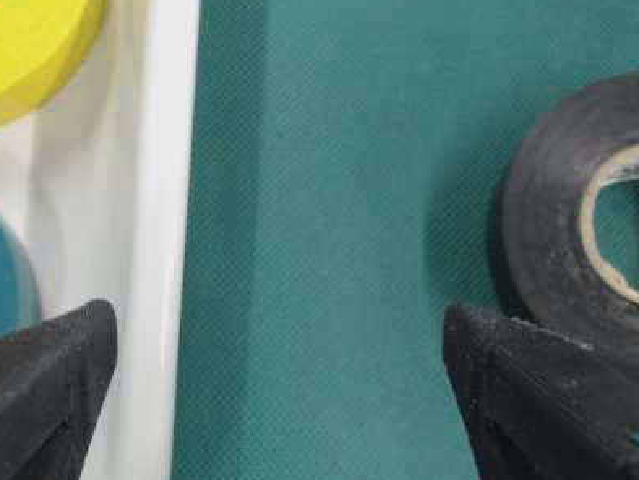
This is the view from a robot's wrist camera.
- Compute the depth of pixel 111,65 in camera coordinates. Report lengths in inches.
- Maybe 9.6 inches.
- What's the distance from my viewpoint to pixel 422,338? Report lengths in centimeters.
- Its depth is about 23.6 centimeters.
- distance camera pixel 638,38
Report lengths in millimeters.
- Close to 257 millimeters.
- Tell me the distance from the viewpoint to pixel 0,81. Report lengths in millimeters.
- Maybe 225 millimeters.
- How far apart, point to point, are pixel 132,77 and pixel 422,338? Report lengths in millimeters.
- The distance is about 91 millimeters.
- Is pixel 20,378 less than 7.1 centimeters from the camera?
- Nope
